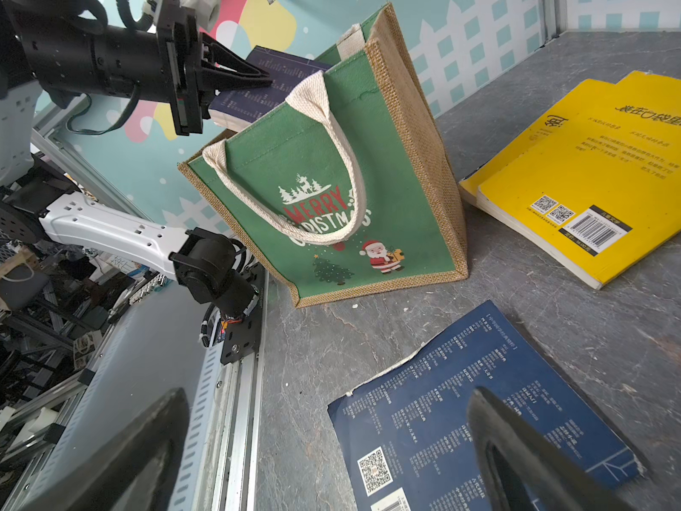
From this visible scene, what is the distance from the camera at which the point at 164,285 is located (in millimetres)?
768

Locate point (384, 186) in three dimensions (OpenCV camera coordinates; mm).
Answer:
(43, -63, 280)

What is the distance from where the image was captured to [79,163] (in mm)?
590

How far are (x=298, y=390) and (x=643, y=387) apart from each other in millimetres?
302

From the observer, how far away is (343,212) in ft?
1.005

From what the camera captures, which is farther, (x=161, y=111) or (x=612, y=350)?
(x=161, y=111)

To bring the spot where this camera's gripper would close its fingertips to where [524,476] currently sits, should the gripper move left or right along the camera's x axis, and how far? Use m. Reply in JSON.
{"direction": "right", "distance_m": 0.044}

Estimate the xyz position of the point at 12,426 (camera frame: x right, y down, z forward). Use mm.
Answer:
(-779, 379, 657)

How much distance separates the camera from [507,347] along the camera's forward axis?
24.8 cm

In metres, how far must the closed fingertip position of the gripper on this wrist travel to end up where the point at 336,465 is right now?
0.222

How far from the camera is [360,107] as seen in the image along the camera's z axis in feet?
0.769

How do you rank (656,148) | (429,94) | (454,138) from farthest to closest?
1. (429,94)
2. (454,138)
3. (656,148)

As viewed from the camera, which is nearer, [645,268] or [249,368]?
[645,268]

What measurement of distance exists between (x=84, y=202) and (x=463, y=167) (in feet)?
1.856

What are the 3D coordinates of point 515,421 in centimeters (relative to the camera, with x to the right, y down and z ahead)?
(4.4, 3.9, 7.6)

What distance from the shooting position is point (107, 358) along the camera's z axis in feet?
2.188

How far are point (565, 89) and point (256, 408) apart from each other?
62.6 centimetres

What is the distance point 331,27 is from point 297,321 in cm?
52.7

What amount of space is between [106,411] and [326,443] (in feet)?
1.619

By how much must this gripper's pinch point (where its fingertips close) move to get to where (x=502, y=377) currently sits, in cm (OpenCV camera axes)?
(13.3, 4.3, 14.1)

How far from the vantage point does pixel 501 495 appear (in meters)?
0.079

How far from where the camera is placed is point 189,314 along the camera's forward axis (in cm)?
60.1

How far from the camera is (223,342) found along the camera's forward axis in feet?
1.562

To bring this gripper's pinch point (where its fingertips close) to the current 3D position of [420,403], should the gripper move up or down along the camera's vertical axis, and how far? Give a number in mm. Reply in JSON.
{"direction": "down", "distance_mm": 72}

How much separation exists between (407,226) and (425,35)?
49.5 centimetres

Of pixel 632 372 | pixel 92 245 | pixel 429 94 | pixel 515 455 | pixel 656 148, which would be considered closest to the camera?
pixel 515 455

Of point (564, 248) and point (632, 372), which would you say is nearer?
point (632, 372)
